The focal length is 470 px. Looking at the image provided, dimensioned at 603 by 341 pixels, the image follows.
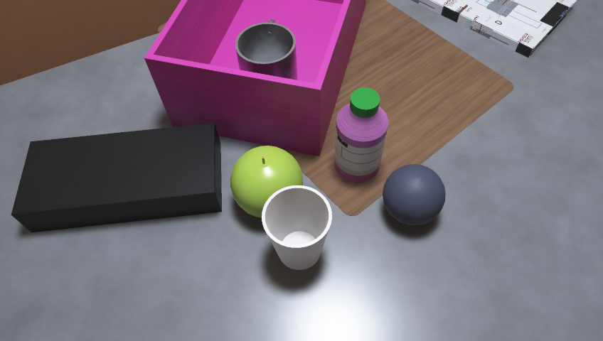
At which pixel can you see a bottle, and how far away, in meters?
(360, 136), 0.489 meters

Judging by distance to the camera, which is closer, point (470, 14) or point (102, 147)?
point (102, 147)

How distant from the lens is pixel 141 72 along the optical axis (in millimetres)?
672

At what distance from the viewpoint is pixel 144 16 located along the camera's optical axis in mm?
1060

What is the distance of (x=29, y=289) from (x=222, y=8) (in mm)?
441

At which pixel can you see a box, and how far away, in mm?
(120,177), 519 mm

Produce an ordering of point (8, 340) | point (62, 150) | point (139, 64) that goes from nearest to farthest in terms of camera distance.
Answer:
1. point (8, 340)
2. point (62, 150)
3. point (139, 64)

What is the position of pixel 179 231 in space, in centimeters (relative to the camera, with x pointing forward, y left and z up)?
(53.0, 13.9, -6.9)

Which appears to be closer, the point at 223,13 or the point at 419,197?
the point at 419,197

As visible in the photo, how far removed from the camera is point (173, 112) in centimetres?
58.7

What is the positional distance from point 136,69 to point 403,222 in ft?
1.442

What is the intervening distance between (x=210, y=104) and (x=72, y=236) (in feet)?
0.714

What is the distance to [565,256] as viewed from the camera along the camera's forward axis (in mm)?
501

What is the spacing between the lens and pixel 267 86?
498 mm

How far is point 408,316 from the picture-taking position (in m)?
0.471

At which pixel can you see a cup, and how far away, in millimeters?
(297, 224), 512 millimeters

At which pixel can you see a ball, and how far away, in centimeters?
(414, 194), 47.7 centimeters

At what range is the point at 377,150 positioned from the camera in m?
0.514

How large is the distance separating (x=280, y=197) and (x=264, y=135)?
0.132 m

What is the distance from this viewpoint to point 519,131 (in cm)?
59.5

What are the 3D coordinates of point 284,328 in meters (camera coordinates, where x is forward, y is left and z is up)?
(0.468, 0.017, -0.159)
